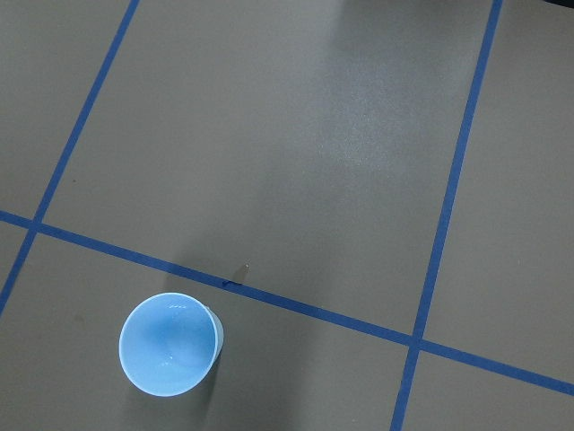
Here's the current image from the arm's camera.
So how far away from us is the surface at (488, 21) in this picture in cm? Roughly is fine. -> 45 cm
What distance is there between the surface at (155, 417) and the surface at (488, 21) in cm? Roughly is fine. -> 53 cm
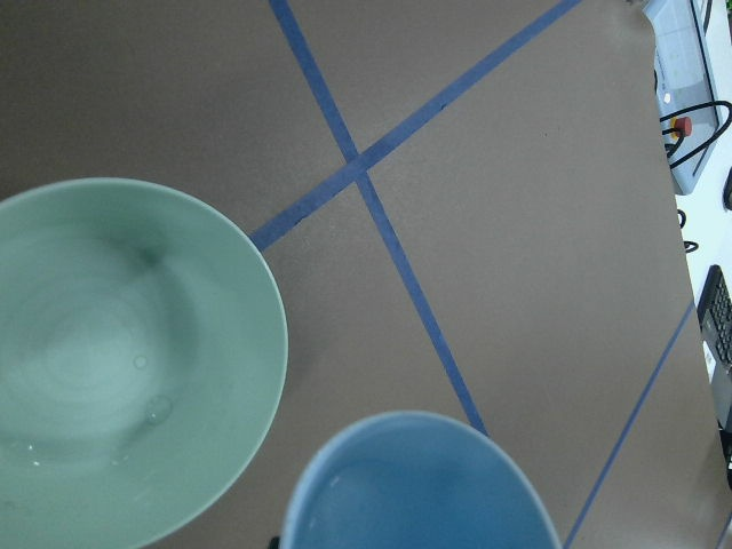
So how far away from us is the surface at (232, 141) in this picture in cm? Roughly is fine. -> 24 cm
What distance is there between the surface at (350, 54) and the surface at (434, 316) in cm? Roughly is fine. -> 16 cm
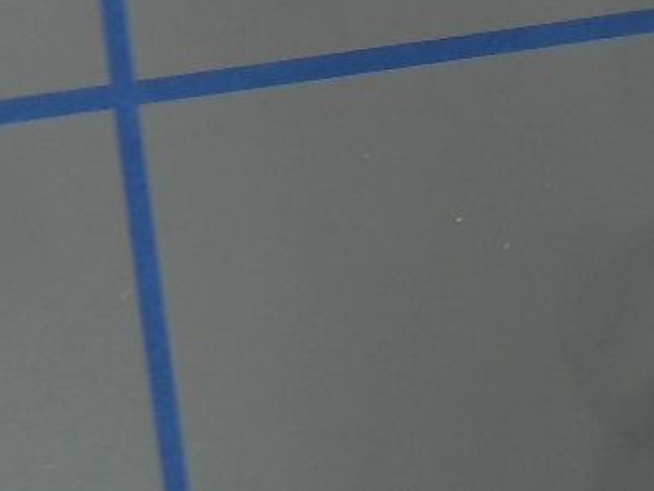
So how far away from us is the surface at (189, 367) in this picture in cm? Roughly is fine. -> 36 cm
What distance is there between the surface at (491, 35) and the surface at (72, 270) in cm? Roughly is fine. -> 20 cm
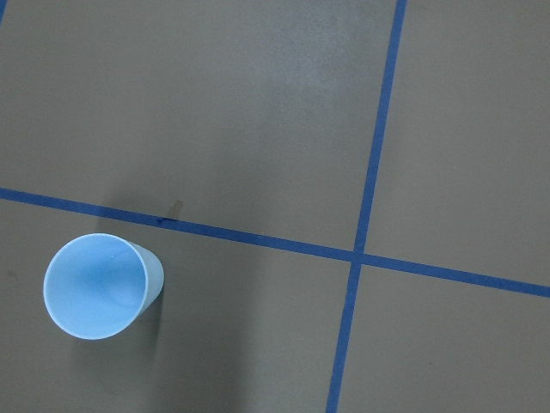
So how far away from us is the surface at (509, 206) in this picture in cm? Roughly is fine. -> 38 cm
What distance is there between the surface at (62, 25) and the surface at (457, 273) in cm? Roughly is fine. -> 45 cm
